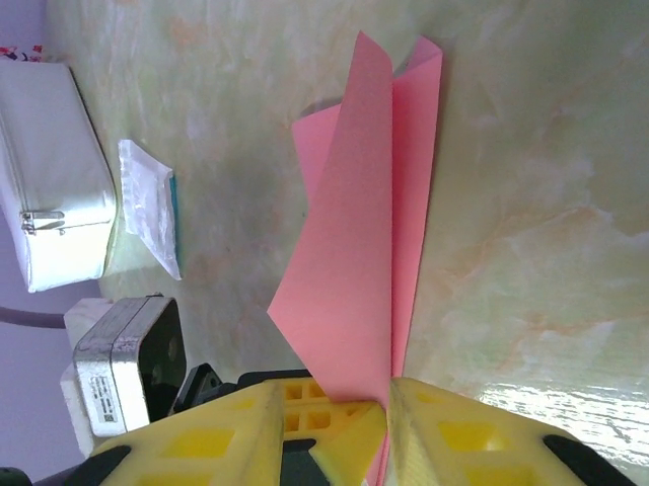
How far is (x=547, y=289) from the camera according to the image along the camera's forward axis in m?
0.121

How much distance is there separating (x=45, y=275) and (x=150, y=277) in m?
0.199

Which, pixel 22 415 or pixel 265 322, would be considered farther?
pixel 22 415

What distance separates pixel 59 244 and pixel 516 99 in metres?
0.515

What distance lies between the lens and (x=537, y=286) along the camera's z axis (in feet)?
0.403

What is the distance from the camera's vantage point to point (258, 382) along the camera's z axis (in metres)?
0.192

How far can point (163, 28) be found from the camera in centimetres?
27.7

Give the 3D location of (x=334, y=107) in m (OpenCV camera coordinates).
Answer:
(0.003, -0.058, 0.169)

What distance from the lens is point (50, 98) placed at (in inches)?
17.97

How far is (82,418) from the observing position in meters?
0.140

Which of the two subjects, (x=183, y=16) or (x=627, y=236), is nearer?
(x=627, y=236)

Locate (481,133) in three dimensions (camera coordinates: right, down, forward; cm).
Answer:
(4.9, -3.6, 12.6)

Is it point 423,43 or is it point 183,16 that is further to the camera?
point 183,16

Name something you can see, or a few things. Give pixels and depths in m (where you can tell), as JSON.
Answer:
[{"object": "paper", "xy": [350, 263]}, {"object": "box", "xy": [51, 172], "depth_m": 0.415}]

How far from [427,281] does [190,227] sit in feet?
0.725

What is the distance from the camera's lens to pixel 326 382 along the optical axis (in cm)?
16.5

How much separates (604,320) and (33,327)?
78.4cm

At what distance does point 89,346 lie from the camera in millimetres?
134
